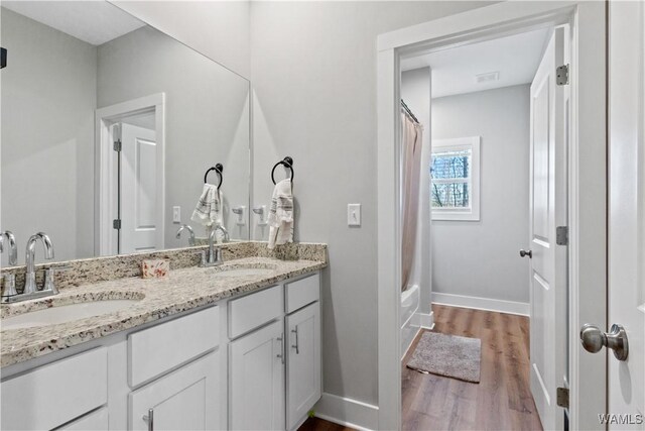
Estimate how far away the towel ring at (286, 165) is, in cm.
196.2
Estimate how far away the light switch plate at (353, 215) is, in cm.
176.3
